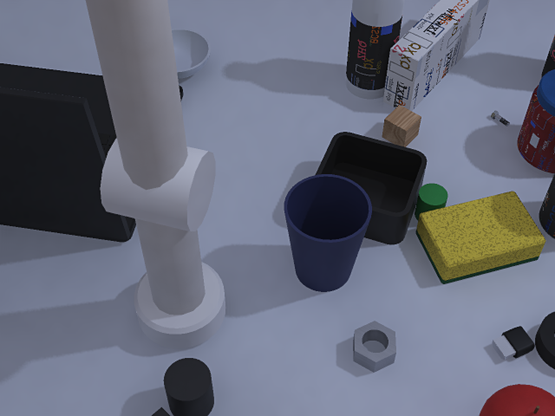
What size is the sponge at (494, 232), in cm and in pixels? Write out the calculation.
Actual span ≈ 11.5 cm
Endpoints: (425, 250), (534, 222)
Span in the image = √((534 - 425)² + (250 - 222)²) = 113 px
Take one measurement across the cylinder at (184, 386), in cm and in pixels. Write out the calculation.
Actual span ≈ 4.1 cm
Endpoints: (165, 386), (212, 386)
Span in the image = 212 - 165 = 47 px
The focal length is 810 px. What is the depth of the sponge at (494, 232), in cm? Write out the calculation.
Distance = focal length × actual span / span in the image = 810 × 11.5 / 113 = 82.4 cm
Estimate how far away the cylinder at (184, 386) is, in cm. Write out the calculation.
Distance = focal length × actual span / span in the image = 810 × 4.1 / 47 = 70.7 cm
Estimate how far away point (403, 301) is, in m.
0.809
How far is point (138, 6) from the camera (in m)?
0.486
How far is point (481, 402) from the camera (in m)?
0.740
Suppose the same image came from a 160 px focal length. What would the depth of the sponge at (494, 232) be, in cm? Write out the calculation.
Distance = focal length × actual span / span in the image = 160 × 11.5 / 113 = 16.3 cm
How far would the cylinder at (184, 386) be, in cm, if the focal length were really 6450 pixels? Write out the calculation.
Distance = focal length × actual span / span in the image = 6450 × 4.1 / 47 = 562.7 cm
